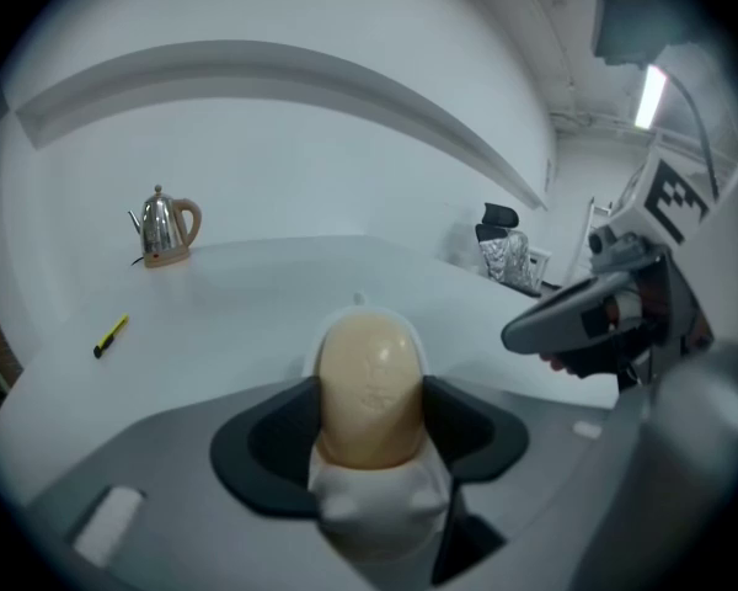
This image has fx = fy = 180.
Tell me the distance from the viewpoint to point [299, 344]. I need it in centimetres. 19.4 centimetres
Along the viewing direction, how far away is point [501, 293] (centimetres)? 38.3 centimetres
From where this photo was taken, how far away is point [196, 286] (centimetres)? 28.2 centimetres
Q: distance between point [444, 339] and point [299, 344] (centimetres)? 17.6 centimetres
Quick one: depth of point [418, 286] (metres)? 0.371 metres
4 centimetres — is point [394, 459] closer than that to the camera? No
